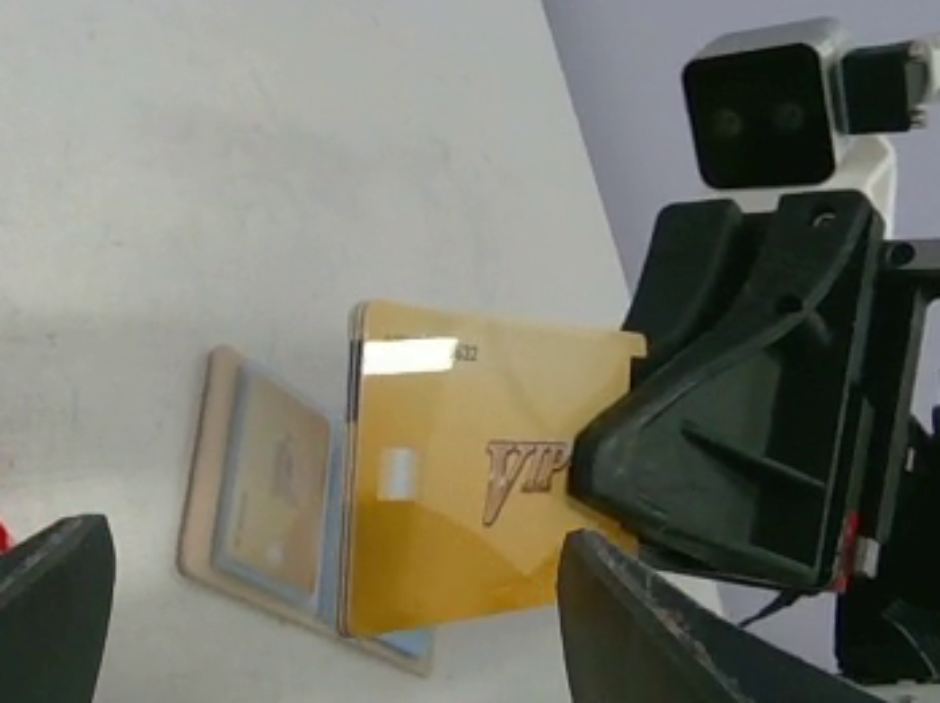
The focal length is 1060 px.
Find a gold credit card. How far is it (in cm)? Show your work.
Pixel: (470, 413)
Opposite edges: (488, 612), (498, 318)
Apparent size = sqrt((498 - 488)^2 + (612 - 318)^2) = 294 px
Physical size ≈ 5.3 cm
Distance from the camera = focal length * physical size / apparent size = 1060 * 5.3 / 294 = 19.1 cm
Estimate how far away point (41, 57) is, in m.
0.424
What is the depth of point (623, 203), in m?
0.877
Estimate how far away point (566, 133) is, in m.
0.843
